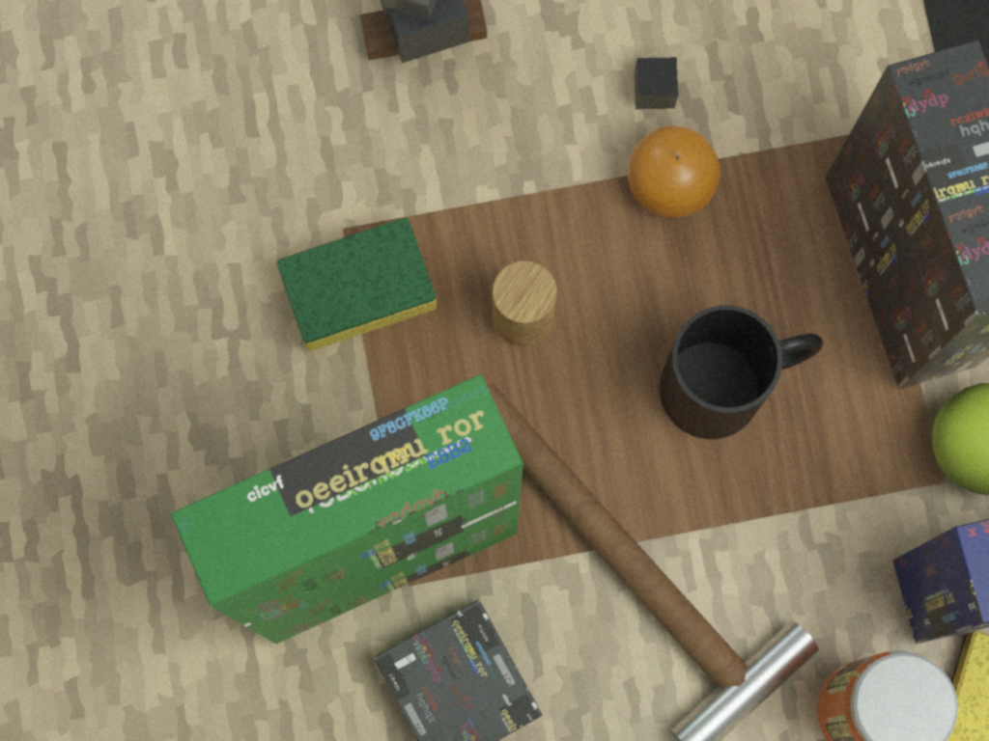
Length of the straight line joining the sponge at (357, 284) and pixel (779, 390) (cm)? No need to be exact. Say it as you would aloud. thirty centimetres
Could you estimate how far the sponge at (357, 284) is from the camera (cm)? No need to be exact. Say it as you would aloud. one hundred thirty-one centimetres
Does the camera see pixel (982, 230) at a greater distance than the cube at (656, 83)? (Y/N) N
What depth would a depth sensor at the camera report for pixel (74, 674) (cm)? No need to be exact. Say it as you would aloud. one hundred twenty-eight centimetres
Depth estimate for pixel (352, 587), please. Give it in cm. No need to be exact. Say it as you would aloud. one hundred seventeen centimetres
Which sits in front relative to the camera, the hammer at (663, 595) or the box at (357, 514)? the box
